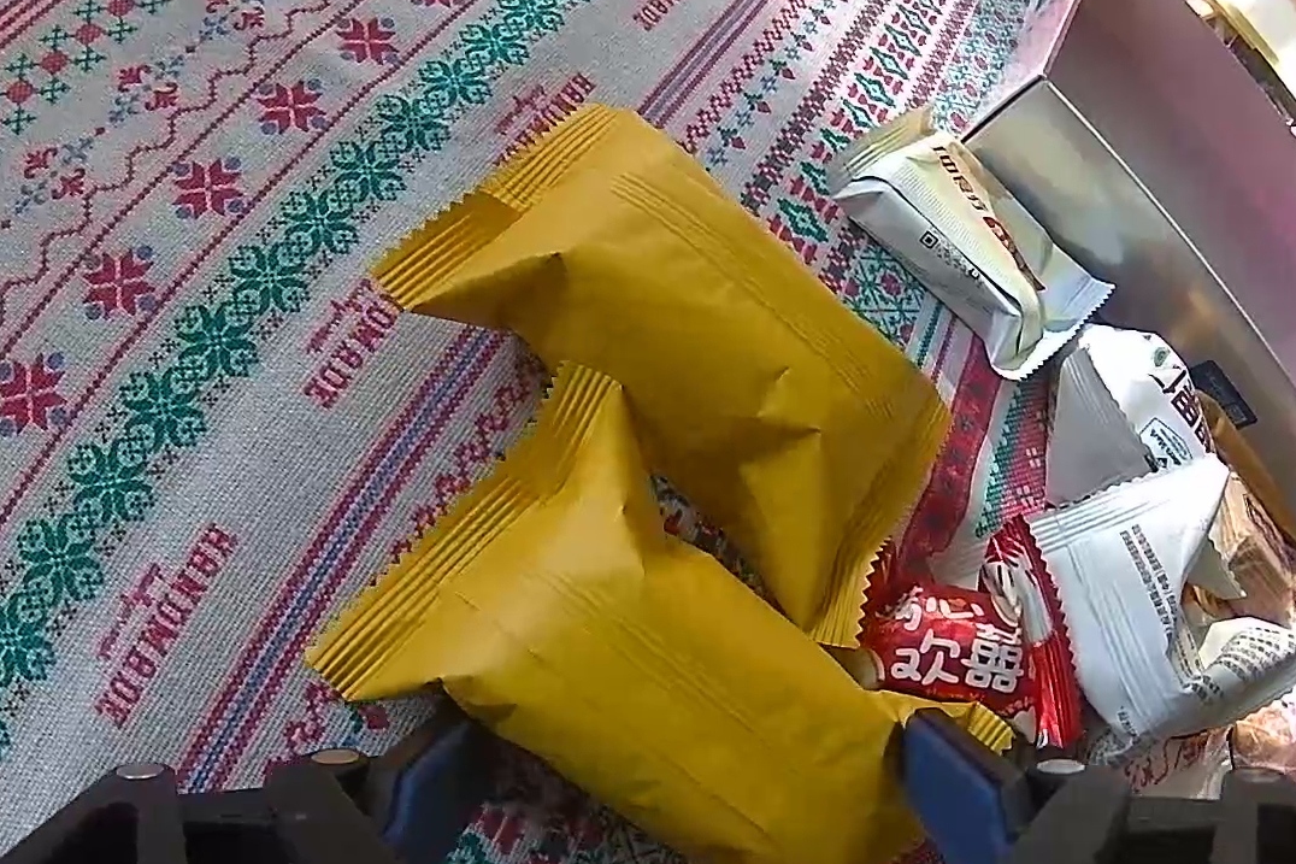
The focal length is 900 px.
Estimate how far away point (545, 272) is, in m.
0.15
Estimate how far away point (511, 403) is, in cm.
17.5
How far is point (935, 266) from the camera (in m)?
0.23
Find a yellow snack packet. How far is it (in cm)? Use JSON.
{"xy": [795, 428], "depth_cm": 15.6}
